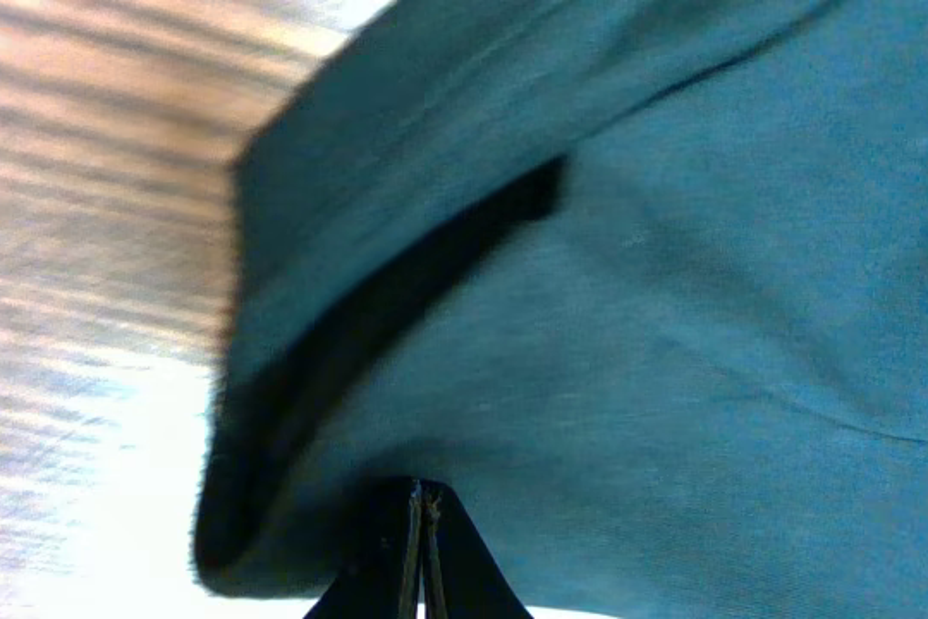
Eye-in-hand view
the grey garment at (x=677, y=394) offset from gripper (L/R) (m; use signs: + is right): 0.060
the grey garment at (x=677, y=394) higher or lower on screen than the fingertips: higher
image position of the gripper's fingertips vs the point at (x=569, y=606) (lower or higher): higher
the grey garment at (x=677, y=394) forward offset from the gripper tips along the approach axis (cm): 3.9
